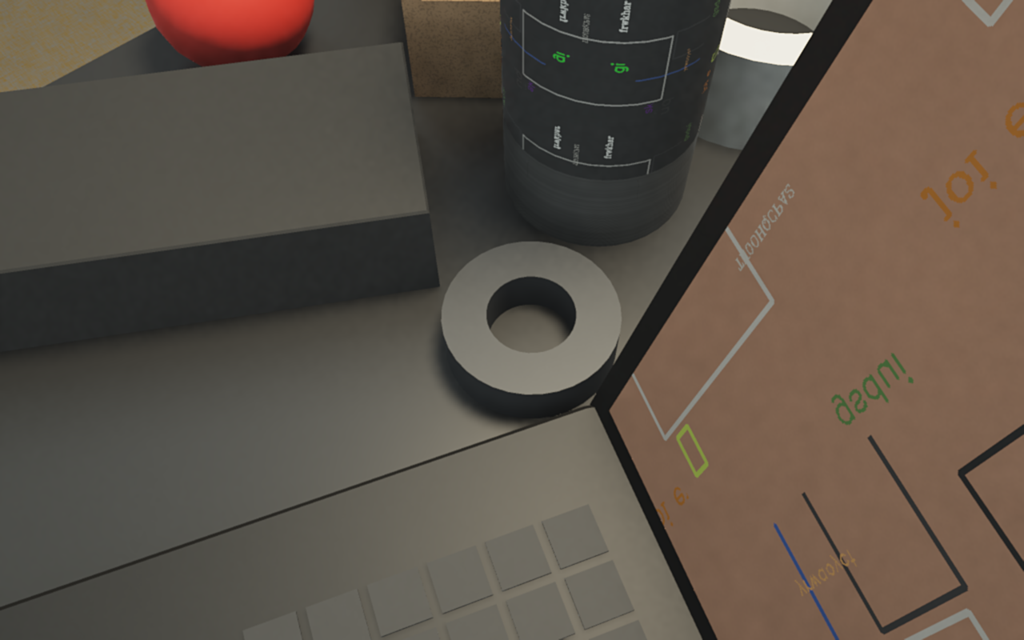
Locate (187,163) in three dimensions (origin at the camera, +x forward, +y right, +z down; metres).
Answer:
(0.306, -0.115, -0.056)

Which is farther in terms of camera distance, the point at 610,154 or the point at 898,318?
the point at 610,154

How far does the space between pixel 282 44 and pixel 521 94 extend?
0.442 feet

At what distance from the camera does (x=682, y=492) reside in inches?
9.83

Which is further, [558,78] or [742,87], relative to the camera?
[742,87]

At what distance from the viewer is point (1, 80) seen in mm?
1699

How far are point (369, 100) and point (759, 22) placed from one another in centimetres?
20.3

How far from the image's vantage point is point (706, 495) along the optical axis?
239mm

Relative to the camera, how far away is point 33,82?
169.5cm

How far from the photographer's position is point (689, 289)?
231mm

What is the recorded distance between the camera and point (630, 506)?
275 millimetres

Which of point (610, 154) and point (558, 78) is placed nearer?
point (558, 78)

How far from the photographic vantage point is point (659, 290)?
24.5 cm

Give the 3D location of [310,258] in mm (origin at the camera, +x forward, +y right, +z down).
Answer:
(304, -71, -22)

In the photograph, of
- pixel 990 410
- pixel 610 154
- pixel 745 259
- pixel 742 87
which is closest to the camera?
pixel 990 410

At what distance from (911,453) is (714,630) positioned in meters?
0.099

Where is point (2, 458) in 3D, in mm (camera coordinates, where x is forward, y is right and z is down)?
(298, -176, 48)

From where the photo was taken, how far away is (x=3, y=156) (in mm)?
309

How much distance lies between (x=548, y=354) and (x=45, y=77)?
1759mm

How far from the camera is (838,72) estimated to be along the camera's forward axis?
17.3 centimetres

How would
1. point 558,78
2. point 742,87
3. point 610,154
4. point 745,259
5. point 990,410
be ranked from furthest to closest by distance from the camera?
point 742,87 → point 610,154 → point 558,78 → point 745,259 → point 990,410

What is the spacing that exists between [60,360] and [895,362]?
0.285 meters

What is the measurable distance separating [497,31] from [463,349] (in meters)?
0.142
